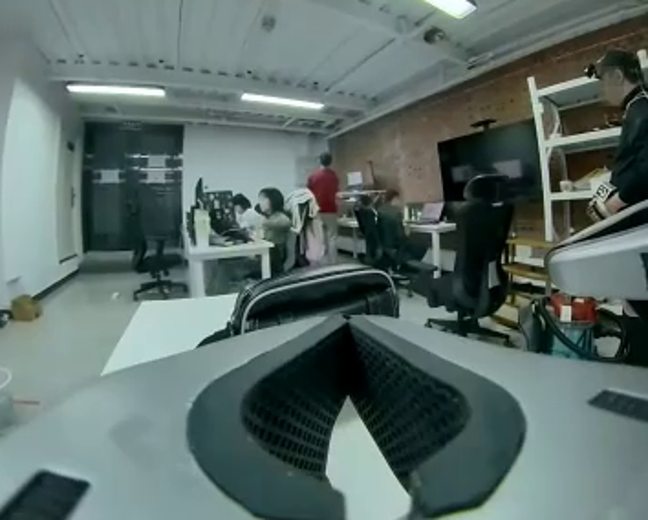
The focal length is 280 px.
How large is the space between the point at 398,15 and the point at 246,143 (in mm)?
2866

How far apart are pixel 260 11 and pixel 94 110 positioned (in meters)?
2.887

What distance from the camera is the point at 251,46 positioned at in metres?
2.605

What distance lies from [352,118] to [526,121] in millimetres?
2771

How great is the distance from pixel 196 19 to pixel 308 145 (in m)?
2.609

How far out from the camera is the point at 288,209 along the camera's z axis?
2.171m

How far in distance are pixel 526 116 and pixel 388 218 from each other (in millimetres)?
1731

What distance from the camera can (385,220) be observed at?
255.2 cm

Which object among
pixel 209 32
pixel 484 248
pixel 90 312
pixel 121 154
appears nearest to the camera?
pixel 484 248

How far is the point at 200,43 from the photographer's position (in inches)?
96.80

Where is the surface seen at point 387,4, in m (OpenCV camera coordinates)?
(0.612, -2.426, 1.874)

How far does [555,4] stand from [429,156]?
7.135ft

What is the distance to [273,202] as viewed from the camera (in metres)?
2.073

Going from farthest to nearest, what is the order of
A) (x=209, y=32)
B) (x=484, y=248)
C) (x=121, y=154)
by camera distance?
(x=121, y=154), (x=209, y=32), (x=484, y=248)

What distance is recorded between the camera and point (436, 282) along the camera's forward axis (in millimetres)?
1480

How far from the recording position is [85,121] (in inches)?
116.71

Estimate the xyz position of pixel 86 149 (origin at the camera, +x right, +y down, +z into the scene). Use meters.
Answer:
(-3.478, -1.375, 3.081)

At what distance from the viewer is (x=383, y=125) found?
361.1 cm

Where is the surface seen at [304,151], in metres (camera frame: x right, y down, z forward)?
(-0.336, -1.794, 4.316)

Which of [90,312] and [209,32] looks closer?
[90,312]

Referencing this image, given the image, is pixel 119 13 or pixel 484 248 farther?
pixel 119 13

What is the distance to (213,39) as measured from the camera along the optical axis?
241.9 centimetres

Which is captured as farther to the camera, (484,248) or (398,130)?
(398,130)
